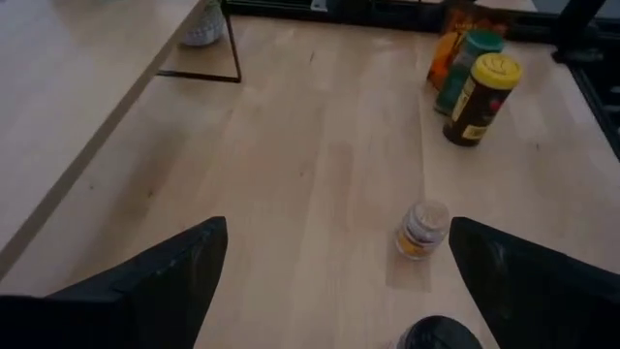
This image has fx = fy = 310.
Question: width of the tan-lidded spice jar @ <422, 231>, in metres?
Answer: Around 0.039 m, I'd say.

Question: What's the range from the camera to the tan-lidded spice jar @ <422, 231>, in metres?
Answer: The camera is 0.282 m from the tan-lidded spice jar @ <422, 231>.

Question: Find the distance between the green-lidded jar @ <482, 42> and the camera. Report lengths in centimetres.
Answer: Its depth is about 36.5 cm.

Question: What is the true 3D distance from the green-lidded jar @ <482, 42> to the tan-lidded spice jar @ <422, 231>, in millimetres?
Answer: That's roughly 245 mm.

